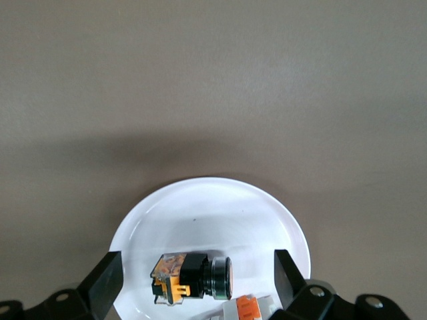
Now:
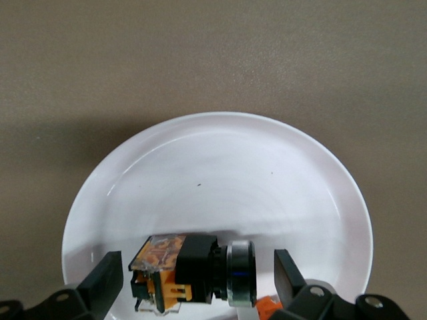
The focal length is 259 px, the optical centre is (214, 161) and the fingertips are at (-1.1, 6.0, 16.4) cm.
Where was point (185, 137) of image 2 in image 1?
[186, 190]
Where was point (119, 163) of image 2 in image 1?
[143, 207]
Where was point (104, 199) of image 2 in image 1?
[133, 230]
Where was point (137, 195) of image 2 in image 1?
[154, 227]
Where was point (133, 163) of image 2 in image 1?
[152, 206]
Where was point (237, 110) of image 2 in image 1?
[220, 175]
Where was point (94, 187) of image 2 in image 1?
[127, 223]
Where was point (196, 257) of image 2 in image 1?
[192, 268]
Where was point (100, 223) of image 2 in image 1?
[130, 246]
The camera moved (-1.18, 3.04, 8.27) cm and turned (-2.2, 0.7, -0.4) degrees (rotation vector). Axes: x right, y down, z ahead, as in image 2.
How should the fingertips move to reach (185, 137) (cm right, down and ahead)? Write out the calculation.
Same point in image 1: (186, 190)
Lens distortion: small
Corrected for the turn = (186, 190) rotated by (2.2, -0.7, 0.4) degrees = (183, 180)
Disparity in y = 180 - 137 = 43 px
Pixels from centre = 180 - 161 = 19 px
Depth = (focal length * move down - pixels from centre * move ahead) / disparity = (259 * 3.04 - 19 * 8.27) / 43 = (787.36 - 157.13) / 43 = 630.23 / 43 = 14.7 cm
Right of the camera = (x - centre x) * depth / focal length = (185 - 214) * 14.7 / 259 = -1.6 cm
Down from the camera = (y - centre y) * depth / focal length = (137 - 161) * 14.7 / 259 = -1.4 cm
Offset = (right, down, depth) - fingertips = (-1.6, -1.4, 14.7) - (-1.1, 6.0, 16.4) = (-0.5, -7.4, -1.7) cm
Between the fingers? no
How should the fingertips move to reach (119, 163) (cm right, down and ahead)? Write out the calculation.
Same point in image 1: (143, 207)
Lens distortion: small
Corrected for the turn = (143, 207) rotated by (2.2, -0.7, 0.4) degrees = (140, 196)
Disparity in y = 196 - 163 = 33 px
Pixels from centre = 196 - 161 = 35 px
Depth = (focal length * move down - pixels from centre * move ahead) / disparity = (259 * 3.04 - 35 * 8.27) / 33 = (787.36 - 289.45) / 33 = 497.91 / 33 = 15.1 cm
Right of the camera = (x - centre x) * depth / focal length = (119 - 214) * 15.1 / 259 = -5.5 cm
Down from the camera = (y - centre y) * depth / focal length = (163 - 161) * 15.1 / 259 = 0.1 cm
Offset = (right, down, depth) - fingertips = (-5.5, 0.1, 15.1) - (-1.1, 6.0, 16.4) = (-4.4, -5.9, -1.3) cm
Between the fingers? no
